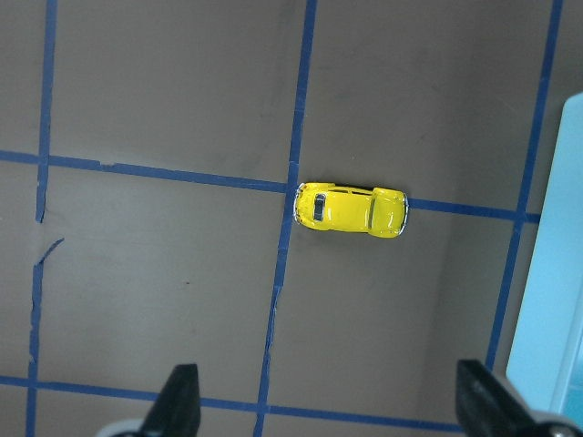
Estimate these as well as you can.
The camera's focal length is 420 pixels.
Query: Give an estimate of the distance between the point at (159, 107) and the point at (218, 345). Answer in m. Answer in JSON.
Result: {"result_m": 0.251}
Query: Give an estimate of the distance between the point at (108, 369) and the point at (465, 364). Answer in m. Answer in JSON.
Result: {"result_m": 0.417}
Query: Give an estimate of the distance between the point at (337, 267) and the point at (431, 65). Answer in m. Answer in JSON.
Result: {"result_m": 0.221}
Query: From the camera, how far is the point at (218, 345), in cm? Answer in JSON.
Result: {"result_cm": 44.7}
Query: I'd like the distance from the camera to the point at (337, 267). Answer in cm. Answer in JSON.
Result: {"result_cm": 43.8}
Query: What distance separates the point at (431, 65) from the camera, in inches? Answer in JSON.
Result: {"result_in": 16.1}
